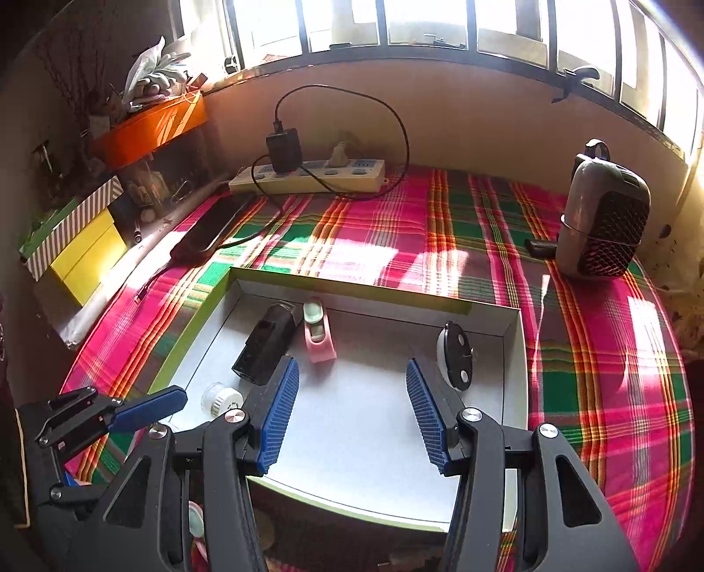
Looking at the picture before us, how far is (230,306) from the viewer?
233mm

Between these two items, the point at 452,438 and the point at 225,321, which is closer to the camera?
the point at 452,438

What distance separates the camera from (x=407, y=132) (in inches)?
15.42

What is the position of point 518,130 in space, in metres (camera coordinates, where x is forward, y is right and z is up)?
(0.317, 0.276, 0.269)

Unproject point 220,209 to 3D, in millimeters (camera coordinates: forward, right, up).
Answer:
(368, -199, 132)

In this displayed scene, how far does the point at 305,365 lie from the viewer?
0.639ft

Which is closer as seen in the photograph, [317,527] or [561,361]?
[317,527]

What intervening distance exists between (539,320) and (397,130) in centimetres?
37.2

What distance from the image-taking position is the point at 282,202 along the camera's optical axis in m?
0.378

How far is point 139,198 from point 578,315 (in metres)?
0.721

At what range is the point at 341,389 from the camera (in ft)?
0.589

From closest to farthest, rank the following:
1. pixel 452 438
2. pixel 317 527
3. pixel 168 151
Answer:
1. pixel 452 438
2. pixel 317 527
3. pixel 168 151

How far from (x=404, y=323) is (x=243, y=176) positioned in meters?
0.384

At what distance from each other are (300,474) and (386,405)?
0.073 metres

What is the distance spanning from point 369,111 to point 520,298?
37.6cm

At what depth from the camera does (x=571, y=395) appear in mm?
147

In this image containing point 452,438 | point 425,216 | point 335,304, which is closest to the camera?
point 452,438

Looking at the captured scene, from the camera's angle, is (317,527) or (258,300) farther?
(258,300)

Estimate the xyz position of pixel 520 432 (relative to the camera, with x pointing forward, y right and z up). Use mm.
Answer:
(67, 56, -45)

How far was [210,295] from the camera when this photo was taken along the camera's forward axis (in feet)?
0.683

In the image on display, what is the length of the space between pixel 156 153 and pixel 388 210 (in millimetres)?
432

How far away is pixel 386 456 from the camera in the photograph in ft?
0.478

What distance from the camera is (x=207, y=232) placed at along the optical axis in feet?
1.053
